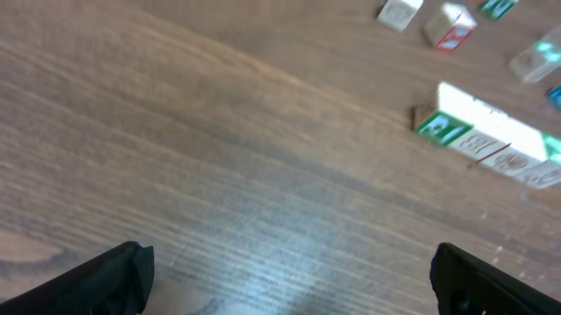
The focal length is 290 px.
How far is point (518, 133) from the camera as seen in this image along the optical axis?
0.21 metres

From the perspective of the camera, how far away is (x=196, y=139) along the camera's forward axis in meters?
0.17

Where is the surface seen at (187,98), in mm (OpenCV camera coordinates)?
(-59, -38, 179)

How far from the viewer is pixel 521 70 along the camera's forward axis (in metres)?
0.32

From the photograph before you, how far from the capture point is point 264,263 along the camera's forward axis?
0.14 metres

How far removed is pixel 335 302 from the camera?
0.14m

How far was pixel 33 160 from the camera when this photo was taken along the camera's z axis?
136 mm

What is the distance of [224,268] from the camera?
137 mm

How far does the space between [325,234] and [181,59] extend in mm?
148

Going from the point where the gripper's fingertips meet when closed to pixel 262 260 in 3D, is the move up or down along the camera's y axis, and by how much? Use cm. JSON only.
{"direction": "down", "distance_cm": 1.8}

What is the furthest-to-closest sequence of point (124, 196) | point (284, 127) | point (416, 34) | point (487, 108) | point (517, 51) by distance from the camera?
point (517, 51)
point (416, 34)
point (487, 108)
point (284, 127)
point (124, 196)

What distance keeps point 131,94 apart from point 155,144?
0.123 ft

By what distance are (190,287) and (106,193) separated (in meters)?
0.06

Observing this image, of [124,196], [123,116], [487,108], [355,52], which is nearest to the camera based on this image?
[124,196]

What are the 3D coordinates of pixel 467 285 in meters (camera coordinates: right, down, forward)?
(0.047, 0.032, 0.071)

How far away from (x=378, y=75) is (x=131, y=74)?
0.19 meters

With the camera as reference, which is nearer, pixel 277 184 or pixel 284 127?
pixel 277 184

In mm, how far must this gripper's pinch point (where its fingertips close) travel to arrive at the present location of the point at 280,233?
59

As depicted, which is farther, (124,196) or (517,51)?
(517,51)

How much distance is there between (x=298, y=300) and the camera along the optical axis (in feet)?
0.46

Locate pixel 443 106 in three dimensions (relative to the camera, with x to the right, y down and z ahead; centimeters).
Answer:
(11.5, -3.7, 20.2)

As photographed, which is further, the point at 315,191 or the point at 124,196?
the point at 315,191

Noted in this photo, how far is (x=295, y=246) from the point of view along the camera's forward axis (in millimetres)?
153

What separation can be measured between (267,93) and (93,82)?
107 millimetres

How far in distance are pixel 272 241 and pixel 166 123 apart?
9.1 cm

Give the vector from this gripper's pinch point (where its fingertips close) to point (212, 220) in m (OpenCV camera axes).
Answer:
(-0.034, -0.001, 0.052)

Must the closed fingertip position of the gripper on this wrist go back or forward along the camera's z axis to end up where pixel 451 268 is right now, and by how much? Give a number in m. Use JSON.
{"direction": "back", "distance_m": 0.017}
